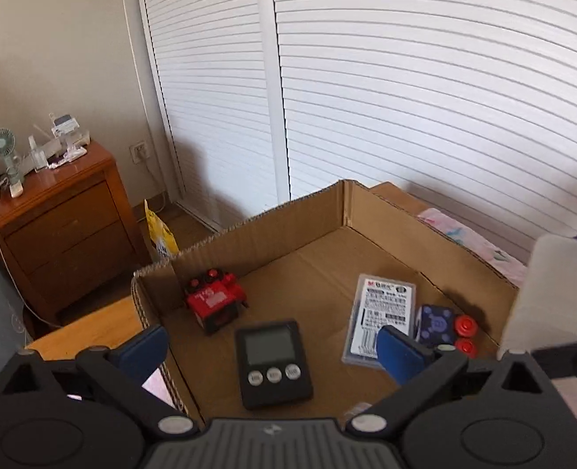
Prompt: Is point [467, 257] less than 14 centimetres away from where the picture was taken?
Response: no

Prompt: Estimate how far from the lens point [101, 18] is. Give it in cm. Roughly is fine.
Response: 91

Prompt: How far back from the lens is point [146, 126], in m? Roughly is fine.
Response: 1.27

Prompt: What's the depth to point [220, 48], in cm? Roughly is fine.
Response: 78

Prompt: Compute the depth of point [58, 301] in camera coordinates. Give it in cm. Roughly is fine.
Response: 89

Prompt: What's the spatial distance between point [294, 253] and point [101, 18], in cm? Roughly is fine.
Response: 125

